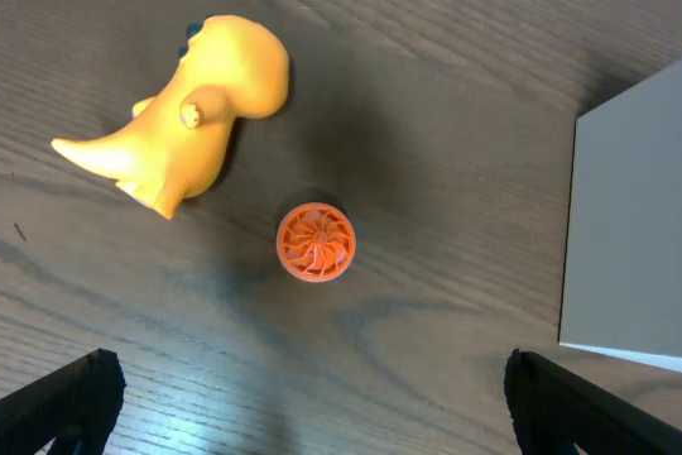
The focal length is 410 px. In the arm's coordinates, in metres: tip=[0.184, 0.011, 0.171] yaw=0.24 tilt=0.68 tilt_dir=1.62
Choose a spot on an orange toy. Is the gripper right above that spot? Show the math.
Orange toy: pixel (162, 156)
Going straight down, the gripper lands at: (267, 334)
Gap right in the image ≈ -0.064 m
Gap up in the image ≈ 0.098 m
Image right, in the arm's axes = (cos(yaw), sin(yaw)) = (cos(0.24), sin(0.24)) = (0.971, 0.238)
Image up, in the arm's axes = (-sin(yaw), cos(yaw)) = (-0.238, 0.971)
Move = gap right × image right + gap up × image up = -0.064 × (0.971, 0.238) + 0.098 × (-0.238, 0.971) = (-0.085, 0.080) m
Target = tip + move = (0.184, 0.011) + (-0.085, 0.080) = (0.099, 0.091) m
Length of the move = √((-0.085)² + 0.080²) = 0.117 m
Lined up (within 0.02 m)? 0.117 ≥ 0.02, so no
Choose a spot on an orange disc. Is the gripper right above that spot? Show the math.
Orange disc: pixel (316, 234)
Going straight down, the gripper lands at: (267, 334)
Gap right in the image ≈ 0.028 m
Gap up in the image ≈ 0.063 m
Image right, in the arm's axes = (cos(yaw), sin(yaw)) = (cos(0.24), sin(0.24)) = (0.971, 0.238)
Image up, in the arm's axes = (-sin(yaw), cos(yaw)) = (-0.238, 0.971)
Move = gap right × image right + gap up × image up = 0.028 × (0.971, 0.238) + 0.063 × (-0.238, 0.971) = (0.012, 0.068) m
Target = tip + move = (0.184, 0.011) + (0.012, 0.068) = (0.196, 0.079) m
Length of the move = √(0.012² + 0.068²) = 0.069 m
Lined up (within 0.02 m)? 0.069 ≥ 0.02, so no
